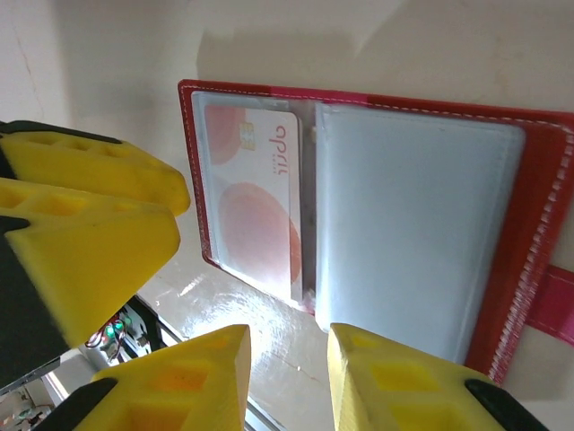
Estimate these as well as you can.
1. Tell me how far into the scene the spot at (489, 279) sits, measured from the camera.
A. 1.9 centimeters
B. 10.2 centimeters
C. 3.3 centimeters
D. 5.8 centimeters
B.
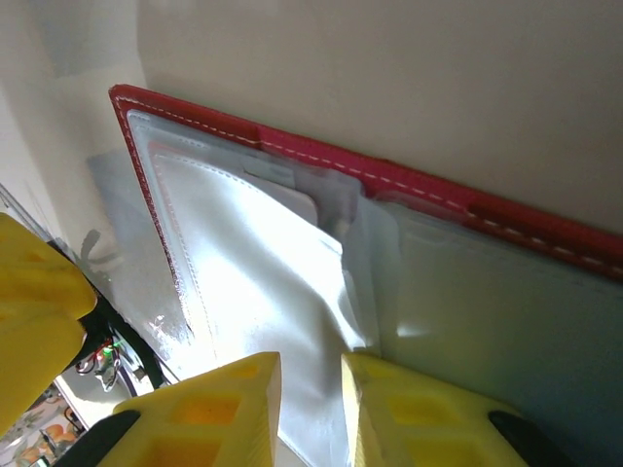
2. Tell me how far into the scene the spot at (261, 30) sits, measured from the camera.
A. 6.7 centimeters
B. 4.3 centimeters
A.
